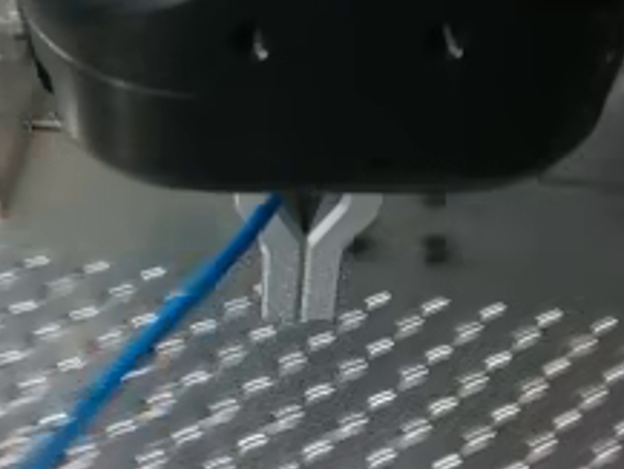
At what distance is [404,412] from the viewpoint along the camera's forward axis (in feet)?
0.912

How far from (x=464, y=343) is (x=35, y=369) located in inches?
5.57

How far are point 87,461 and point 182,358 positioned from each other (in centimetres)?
4.6

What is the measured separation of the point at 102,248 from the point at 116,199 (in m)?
0.024

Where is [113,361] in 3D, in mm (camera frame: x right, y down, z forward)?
(-63, 40, 273)

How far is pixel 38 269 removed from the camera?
11.52 inches

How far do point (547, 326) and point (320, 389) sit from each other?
87 mm

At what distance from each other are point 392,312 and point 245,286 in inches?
2.02

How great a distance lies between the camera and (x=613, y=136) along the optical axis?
0.386 meters

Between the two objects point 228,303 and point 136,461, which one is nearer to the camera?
point 136,461

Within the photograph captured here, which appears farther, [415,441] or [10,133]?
[10,133]

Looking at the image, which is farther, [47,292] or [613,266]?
[613,266]

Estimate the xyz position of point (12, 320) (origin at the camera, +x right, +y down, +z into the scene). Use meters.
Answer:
(-0.097, 0.028, 0.277)

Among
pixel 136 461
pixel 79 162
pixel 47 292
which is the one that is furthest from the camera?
pixel 79 162

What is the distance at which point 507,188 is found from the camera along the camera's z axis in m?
0.354

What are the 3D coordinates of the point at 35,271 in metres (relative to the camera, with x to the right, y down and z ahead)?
(-0.094, 0.013, 0.292)

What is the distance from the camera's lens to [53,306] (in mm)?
283

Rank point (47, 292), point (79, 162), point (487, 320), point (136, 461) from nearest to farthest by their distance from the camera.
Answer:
point (136, 461) < point (47, 292) < point (487, 320) < point (79, 162)

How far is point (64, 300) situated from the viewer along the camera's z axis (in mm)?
286

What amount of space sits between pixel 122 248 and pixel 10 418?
7.4 centimetres

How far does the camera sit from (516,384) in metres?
0.292

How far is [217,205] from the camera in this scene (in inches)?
12.80

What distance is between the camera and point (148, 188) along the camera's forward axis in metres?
0.325
